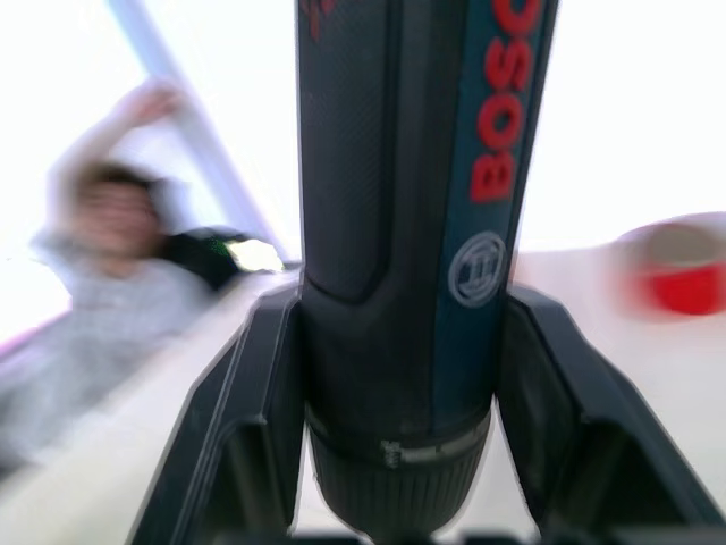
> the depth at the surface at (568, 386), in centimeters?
6.0 cm
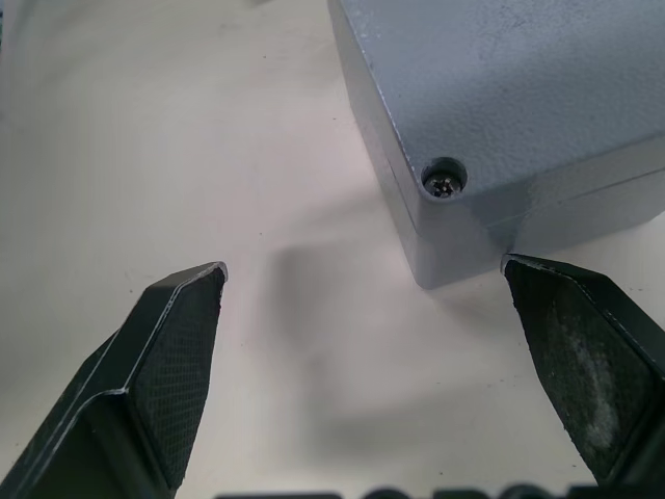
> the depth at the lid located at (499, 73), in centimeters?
7.5 cm
